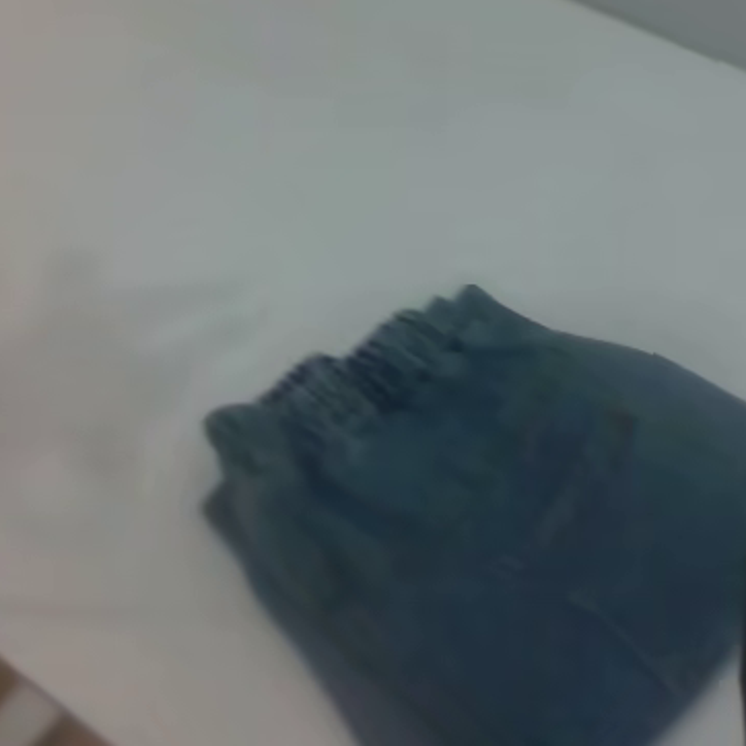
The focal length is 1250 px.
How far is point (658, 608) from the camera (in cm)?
58.9
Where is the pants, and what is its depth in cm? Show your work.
Location: (522, 520)
Edge pixels: (298, 365), (710, 684)
Size in the image = √((710 - 298)² + (684 - 365)²) = 521 px
True size ≈ 26.1 cm
Depth = focal length · true size / size in the image = 1250 · 26.1 / 521 = 62.6 cm
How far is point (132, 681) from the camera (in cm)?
58.0
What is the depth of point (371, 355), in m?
0.662
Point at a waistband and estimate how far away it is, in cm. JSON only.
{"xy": [357, 376], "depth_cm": 65.3}
